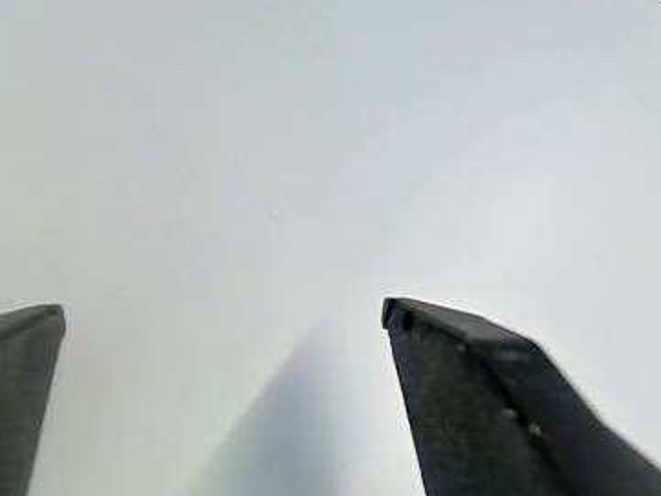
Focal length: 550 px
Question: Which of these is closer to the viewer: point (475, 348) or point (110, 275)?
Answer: Point (475, 348) is closest.

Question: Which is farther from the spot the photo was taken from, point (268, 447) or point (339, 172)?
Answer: Point (339, 172) sits farther back.

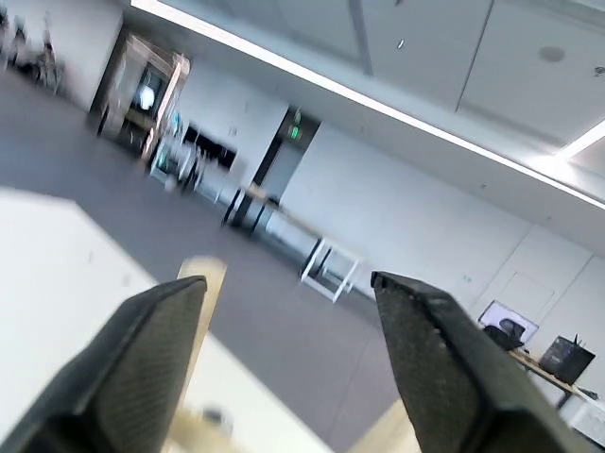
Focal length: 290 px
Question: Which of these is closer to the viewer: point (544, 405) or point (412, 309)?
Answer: Point (544, 405) is closest.

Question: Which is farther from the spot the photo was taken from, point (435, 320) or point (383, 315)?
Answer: Point (383, 315) sits farther back.

